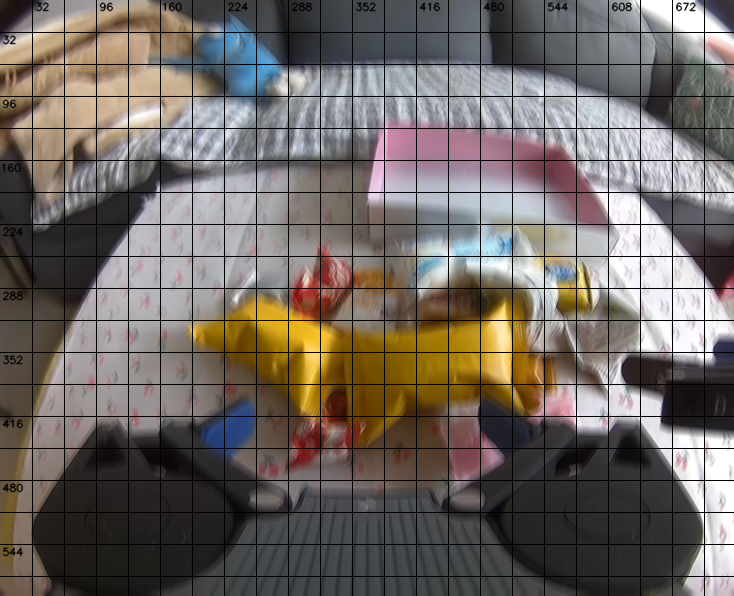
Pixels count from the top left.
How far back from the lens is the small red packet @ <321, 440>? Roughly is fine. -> 7in
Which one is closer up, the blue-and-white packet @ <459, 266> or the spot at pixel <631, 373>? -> the spot at pixel <631, 373>
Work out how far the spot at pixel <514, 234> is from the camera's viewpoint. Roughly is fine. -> 10in
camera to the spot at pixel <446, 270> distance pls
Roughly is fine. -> 9in
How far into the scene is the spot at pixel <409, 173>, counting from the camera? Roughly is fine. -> 16in
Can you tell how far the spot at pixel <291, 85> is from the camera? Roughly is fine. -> 23in
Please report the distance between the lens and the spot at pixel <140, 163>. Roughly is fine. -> 18in
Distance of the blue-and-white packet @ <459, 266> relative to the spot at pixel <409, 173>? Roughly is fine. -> 8in
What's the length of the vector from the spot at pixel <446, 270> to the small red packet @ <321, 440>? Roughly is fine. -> 6in
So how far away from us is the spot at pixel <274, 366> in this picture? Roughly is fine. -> 8in
